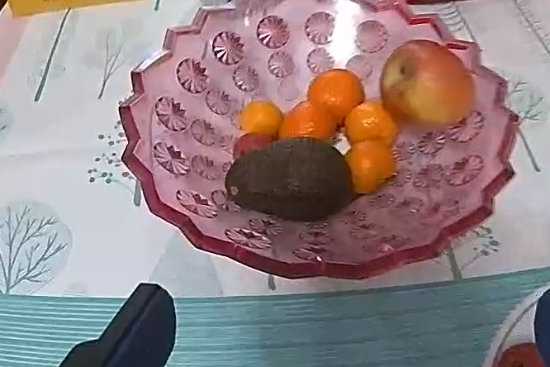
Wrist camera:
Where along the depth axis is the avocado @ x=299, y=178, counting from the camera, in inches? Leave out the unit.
12.7
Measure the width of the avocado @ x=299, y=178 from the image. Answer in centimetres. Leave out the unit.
5.3
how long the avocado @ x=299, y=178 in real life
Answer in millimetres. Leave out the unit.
83
